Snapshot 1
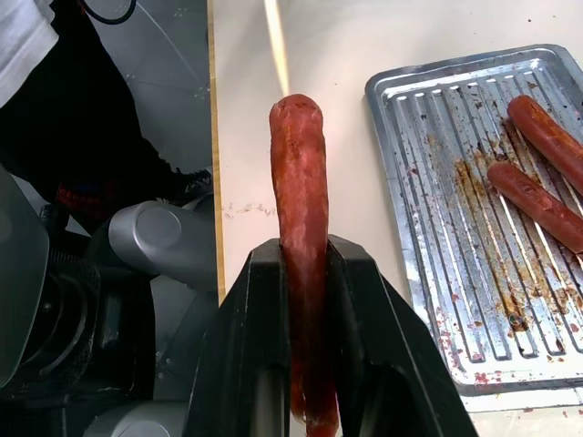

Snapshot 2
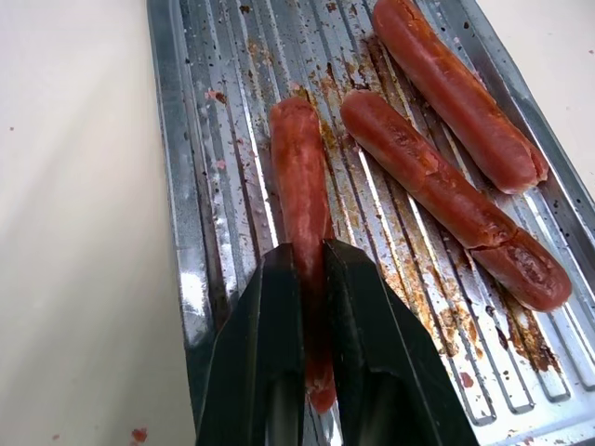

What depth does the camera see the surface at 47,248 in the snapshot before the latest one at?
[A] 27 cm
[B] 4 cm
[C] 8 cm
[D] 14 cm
[A]
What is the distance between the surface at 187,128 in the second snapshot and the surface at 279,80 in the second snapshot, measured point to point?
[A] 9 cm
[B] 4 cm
[B]
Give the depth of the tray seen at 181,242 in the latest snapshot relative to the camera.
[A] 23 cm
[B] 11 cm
[B]
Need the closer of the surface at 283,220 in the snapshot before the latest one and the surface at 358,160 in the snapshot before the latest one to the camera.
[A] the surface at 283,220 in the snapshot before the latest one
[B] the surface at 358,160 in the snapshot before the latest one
[A]
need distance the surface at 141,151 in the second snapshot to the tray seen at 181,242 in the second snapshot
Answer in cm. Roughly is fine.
4 cm
